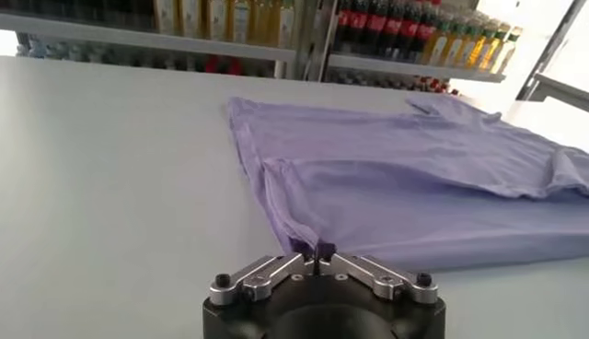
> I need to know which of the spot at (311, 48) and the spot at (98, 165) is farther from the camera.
the spot at (311, 48)
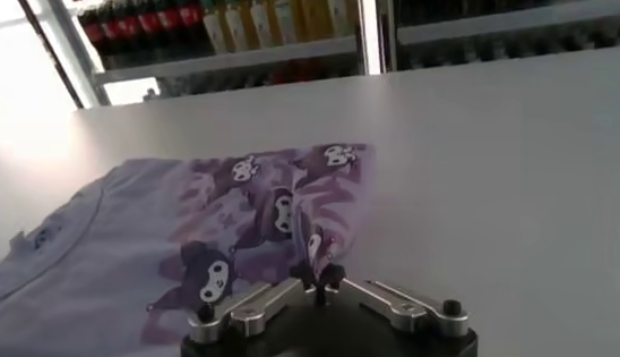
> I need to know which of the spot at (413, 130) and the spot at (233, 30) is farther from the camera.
the spot at (233, 30)
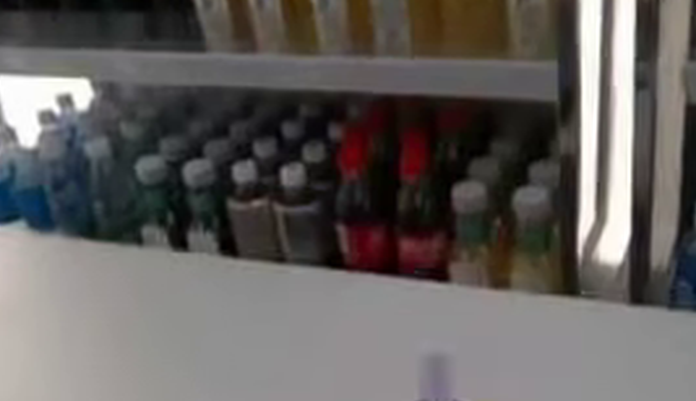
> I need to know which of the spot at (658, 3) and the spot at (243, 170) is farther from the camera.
the spot at (243, 170)
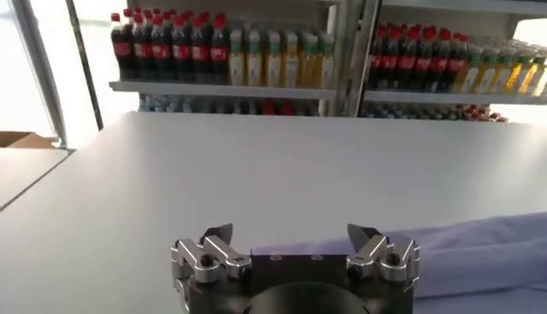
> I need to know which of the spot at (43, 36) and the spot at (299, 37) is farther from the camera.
the spot at (43, 36)
